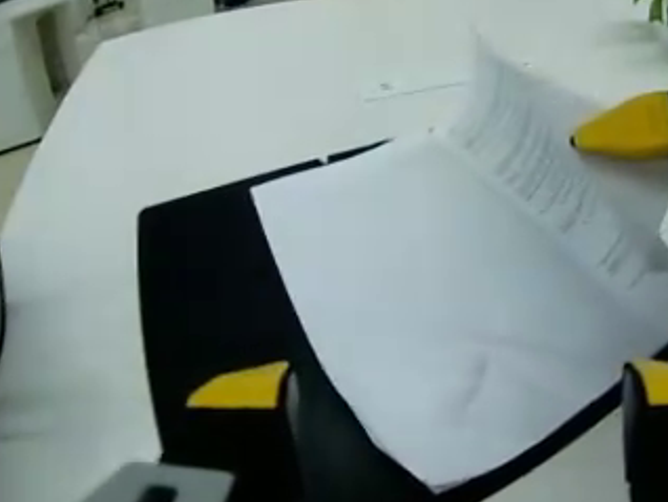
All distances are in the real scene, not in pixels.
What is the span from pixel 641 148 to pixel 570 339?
0.14 metres

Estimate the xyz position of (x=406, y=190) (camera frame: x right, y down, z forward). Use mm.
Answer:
(61, -51, 367)

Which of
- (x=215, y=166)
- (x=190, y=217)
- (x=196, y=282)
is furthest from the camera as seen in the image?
(x=215, y=166)

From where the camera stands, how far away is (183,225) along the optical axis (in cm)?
36.9

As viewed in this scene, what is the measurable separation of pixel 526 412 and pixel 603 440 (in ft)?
0.16

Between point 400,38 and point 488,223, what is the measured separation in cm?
49.3

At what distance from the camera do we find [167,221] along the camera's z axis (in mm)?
375

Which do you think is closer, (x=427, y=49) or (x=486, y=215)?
(x=486, y=215)

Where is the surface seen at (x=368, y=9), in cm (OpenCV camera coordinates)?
(5.3, -50.8, 84.5)

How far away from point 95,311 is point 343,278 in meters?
0.20

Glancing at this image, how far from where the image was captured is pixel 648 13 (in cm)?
87.9

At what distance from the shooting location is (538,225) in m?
0.31

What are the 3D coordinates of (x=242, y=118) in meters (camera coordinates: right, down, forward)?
(-0.112, -0.148, 0.499)

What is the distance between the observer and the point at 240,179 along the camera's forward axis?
410 mm

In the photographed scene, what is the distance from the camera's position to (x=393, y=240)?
32.8cm

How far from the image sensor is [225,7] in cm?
400.8

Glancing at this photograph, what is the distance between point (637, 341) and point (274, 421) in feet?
0.79

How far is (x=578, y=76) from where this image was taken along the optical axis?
0.54 meters

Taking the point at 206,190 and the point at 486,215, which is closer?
the point at 486,215

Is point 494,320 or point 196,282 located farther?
point 196,282

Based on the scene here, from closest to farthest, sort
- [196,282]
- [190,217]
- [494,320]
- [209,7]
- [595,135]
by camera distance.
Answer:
[595,135], [494,320], [196,282], [190,217], [209,7]

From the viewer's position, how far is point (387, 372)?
9.85 inches

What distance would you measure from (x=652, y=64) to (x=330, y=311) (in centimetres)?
71.9
